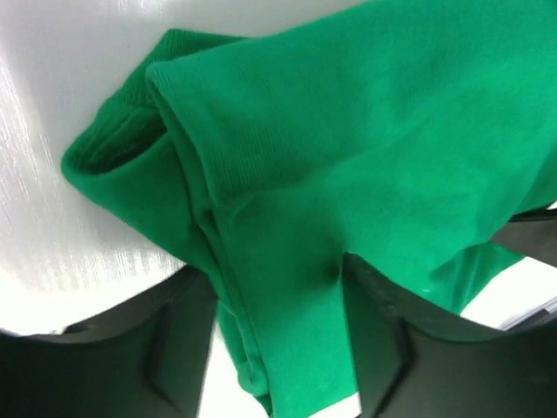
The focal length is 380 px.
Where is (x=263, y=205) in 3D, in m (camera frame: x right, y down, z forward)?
(-0.005, -0.001, 0.121)

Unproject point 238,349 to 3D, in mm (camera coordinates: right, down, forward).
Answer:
(-16, 57, 153)

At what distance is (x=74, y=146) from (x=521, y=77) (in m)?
0.161

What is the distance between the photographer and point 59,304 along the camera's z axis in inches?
5.07

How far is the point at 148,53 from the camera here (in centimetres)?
9.7

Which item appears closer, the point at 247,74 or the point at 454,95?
the point at 247,74

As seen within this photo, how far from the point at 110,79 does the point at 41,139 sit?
0.023 m

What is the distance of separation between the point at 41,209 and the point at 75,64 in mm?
43

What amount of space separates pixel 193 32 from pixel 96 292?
9.4 cm

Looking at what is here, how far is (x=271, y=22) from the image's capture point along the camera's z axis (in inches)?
4.16

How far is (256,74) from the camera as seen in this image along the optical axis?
0.333ft

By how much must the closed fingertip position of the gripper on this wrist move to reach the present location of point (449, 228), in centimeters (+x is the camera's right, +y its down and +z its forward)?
(8.2, -0.9, 2.8)

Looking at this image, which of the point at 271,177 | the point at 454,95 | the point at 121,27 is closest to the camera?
the point at 121,27

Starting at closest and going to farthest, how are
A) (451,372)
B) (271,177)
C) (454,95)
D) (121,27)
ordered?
(451,372)
(121,27)
(271,177)
(454,95)

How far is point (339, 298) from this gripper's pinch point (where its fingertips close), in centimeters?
3.5

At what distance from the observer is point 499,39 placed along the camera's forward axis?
0.129 meters

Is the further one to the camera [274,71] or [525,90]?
[525,90]

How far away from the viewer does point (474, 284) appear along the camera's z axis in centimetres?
23.7

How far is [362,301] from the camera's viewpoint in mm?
108

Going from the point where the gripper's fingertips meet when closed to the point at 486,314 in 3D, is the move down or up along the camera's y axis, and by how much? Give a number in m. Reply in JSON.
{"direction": "down", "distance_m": 0.099}

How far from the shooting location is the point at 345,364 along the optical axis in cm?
18.6

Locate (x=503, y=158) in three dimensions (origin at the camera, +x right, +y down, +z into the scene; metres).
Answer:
(0.102, -0.023, 0.167)

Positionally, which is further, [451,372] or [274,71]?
[274,71]

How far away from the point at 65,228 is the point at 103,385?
0.236 feet

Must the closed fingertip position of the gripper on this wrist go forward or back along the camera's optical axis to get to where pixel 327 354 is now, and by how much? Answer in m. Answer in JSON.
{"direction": "forward", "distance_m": 0.023}

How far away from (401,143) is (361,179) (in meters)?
0.020

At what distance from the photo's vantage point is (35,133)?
0.095 metres
